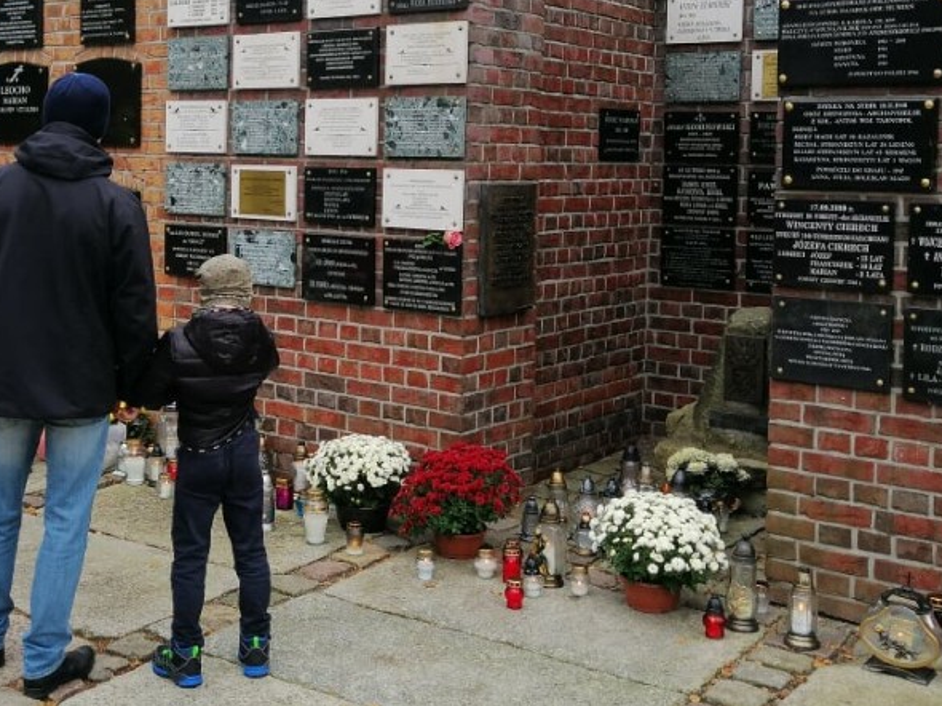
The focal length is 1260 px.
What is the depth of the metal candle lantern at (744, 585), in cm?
464.1
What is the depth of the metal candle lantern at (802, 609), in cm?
449.6
